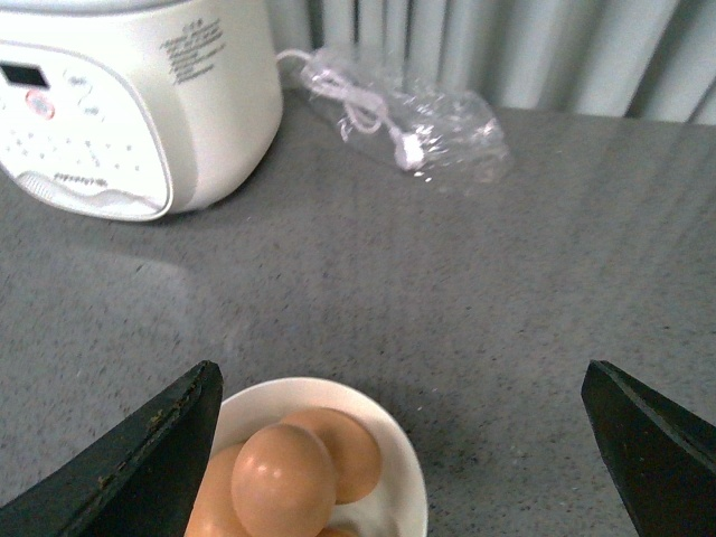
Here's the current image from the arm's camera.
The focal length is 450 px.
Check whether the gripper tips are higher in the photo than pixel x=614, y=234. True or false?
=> false
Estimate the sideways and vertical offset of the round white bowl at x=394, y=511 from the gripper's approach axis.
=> 0.9 cm right and 13.5 cm down
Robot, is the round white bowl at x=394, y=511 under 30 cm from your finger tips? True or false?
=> true
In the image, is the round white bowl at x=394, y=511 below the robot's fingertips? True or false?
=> true
